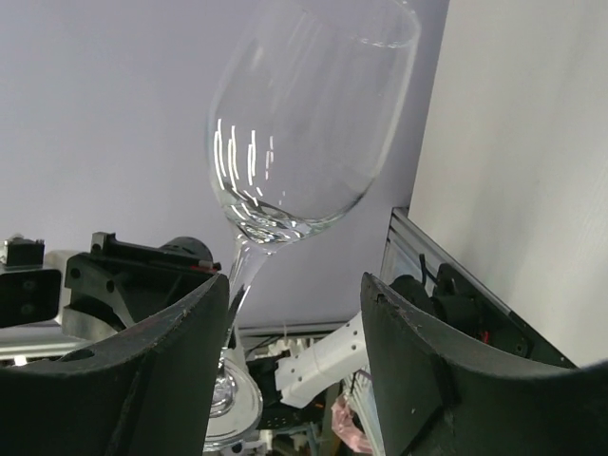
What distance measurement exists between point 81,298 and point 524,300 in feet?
1.529

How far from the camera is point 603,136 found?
0.350 meters

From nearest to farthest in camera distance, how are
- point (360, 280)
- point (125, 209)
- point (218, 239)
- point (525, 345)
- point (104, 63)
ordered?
point (525, 345), point (104, 63), point (125, 209), point (218, 239), point (360, 280)

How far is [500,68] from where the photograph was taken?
1.572 ft

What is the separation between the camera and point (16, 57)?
552 mm

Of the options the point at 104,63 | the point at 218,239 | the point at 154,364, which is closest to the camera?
the point at 154,364

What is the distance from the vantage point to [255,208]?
0.157 metres

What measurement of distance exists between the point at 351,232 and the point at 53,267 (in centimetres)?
60.0

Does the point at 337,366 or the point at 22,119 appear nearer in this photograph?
the point at 337,366

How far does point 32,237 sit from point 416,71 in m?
0.752

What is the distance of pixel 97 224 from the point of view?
0.675 metres

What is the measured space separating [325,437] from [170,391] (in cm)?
382.0

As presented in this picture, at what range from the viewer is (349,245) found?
811 mm

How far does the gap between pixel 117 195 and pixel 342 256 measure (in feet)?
1.518

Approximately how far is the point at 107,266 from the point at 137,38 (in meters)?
0.471

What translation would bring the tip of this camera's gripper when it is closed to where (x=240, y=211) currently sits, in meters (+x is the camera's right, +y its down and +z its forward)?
(-0.023, -0.029, 0.011)

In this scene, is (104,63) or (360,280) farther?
(360,280)

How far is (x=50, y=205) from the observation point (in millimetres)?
645

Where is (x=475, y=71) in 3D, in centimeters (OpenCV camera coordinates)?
(24.5, -22.8, 52.7)

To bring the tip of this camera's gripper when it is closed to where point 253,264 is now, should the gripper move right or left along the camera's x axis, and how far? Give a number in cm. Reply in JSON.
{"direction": "left", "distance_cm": 2.0}

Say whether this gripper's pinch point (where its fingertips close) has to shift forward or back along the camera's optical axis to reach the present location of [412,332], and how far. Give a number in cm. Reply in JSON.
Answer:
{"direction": "back", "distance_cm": 6.1}

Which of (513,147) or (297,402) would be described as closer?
(513,147)

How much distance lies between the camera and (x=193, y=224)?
711 mm

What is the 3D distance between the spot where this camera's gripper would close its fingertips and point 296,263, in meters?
0.657

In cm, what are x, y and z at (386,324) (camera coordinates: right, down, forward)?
(2.4, 2.7, 10.8)

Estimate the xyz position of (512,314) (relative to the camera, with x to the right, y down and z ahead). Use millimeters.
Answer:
(263, 106, 466)

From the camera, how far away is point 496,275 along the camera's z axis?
1.624 ft
